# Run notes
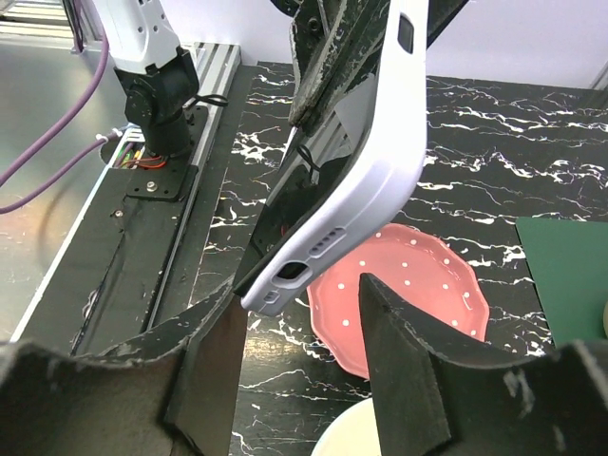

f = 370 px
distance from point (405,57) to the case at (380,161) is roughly 3.3 centimeters
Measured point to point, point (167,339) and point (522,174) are 60.1 centimeters apart.
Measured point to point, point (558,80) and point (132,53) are 77.3 centimeters apart.
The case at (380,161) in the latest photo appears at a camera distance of 6.1 centimeters.
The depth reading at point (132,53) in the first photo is 39.3 centimeters.
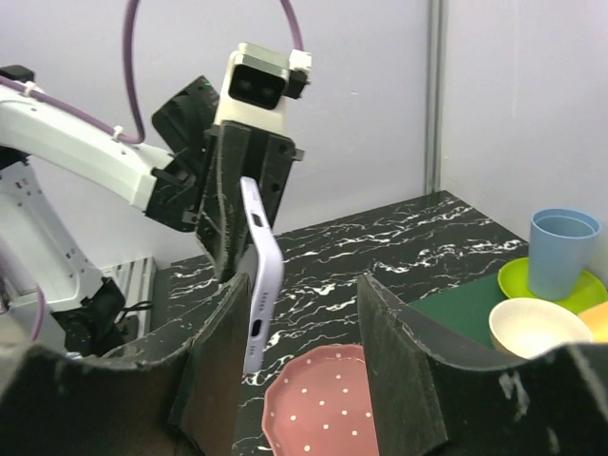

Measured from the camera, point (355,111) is 84.1 centimeters away.
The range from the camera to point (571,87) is 55.8 centimeters.
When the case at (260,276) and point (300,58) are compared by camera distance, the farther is point (300,58).
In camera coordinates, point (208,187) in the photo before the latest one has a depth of 52.1 centimeters.
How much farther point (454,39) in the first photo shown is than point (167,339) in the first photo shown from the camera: 60.4 centimeters.
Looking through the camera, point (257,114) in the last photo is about 30.5 centimeters away.
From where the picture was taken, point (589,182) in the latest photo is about 57.3 centimeters away.
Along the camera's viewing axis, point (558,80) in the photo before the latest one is 73.2 centimeters out.
